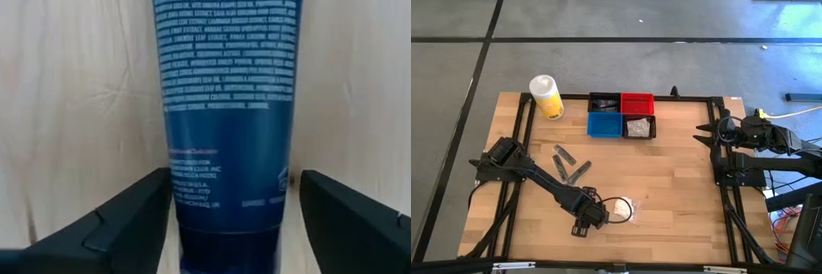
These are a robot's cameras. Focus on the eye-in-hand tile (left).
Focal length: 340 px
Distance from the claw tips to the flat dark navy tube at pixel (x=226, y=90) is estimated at 4 centimeters.
